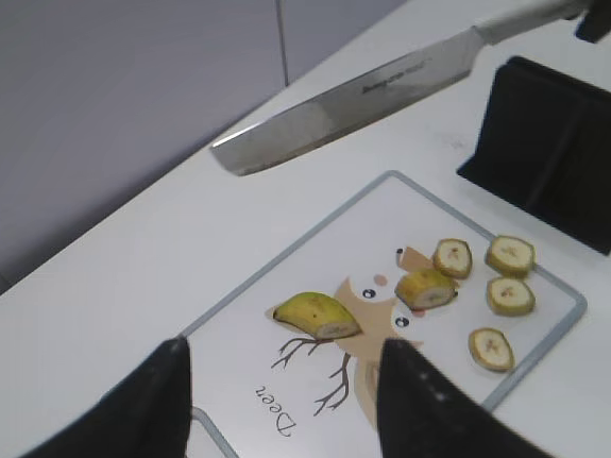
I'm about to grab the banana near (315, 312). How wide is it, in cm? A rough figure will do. 4 centimetres
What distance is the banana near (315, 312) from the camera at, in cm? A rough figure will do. 44 centimetres
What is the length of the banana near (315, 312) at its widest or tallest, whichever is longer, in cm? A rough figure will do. 7 centimetres
